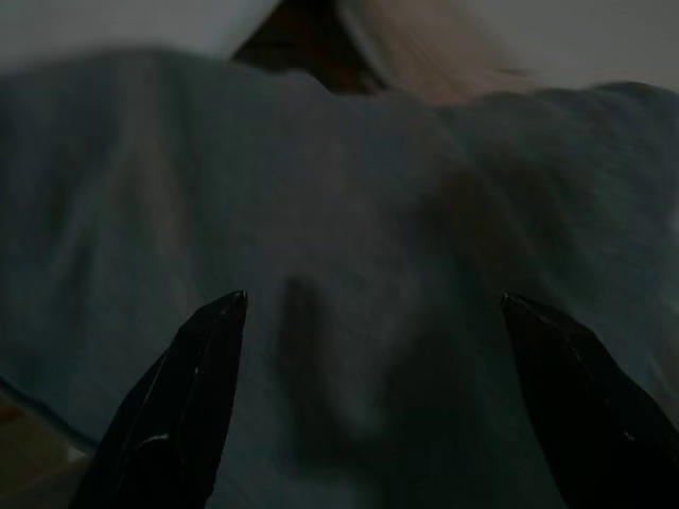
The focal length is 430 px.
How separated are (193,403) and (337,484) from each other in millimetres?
73

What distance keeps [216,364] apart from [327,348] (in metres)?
0.05

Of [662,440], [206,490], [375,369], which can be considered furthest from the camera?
[375,369]

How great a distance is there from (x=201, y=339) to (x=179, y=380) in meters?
0.01

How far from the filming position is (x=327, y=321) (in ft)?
0.48

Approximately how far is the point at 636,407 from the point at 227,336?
82 mm

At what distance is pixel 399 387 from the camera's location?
0.446 feet

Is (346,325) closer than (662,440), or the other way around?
(662,440)

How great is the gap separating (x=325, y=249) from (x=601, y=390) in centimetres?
9.9

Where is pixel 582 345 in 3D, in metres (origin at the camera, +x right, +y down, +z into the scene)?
(0.047, 0.019, 0.083)

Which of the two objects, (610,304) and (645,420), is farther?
(610,304)

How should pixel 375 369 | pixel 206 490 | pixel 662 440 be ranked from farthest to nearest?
pixel 375 369 > pixel 206 490 > pixel 662 440

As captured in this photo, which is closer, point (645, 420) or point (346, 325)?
point (645, 420)

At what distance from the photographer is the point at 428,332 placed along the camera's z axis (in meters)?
0.14

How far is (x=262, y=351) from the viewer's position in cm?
14.0

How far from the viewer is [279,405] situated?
13.5 cm

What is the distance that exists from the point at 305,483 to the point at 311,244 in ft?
0.25

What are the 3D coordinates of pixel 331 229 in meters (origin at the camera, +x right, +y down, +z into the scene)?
(-0.003, -0.007, 0.157)

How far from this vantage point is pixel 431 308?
0.466 ft

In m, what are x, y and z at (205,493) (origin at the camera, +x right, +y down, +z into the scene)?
(-0.029, 0.053, 0.092)

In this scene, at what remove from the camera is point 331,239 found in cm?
15.6

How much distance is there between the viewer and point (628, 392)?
0.07 metres

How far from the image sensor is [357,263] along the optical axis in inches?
6.00
